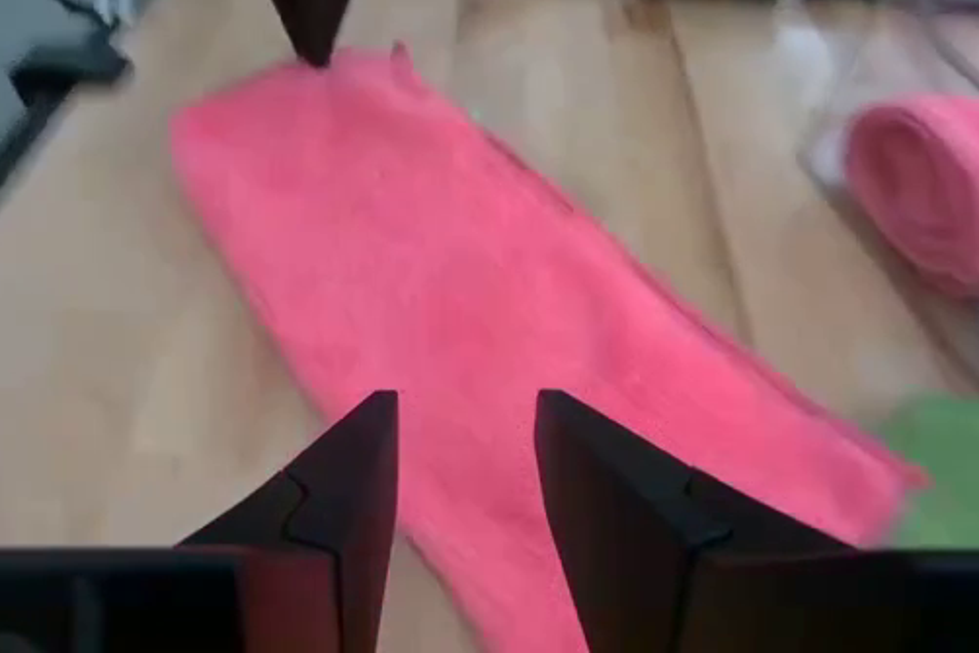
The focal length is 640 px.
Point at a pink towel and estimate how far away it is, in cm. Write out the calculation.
Position in the image: (942, 162)
Edges: (945, 98), (945, 289)
Apparent span = 289 - 98 = 191 px
Real span ≈ 8.1 cm
Distance from the camera = focal length × real span / apparent span = 640 × 8.1 / 191 = 27.1 cm
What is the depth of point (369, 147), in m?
0.310
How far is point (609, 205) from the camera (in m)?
0.300
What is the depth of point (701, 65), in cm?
37.6
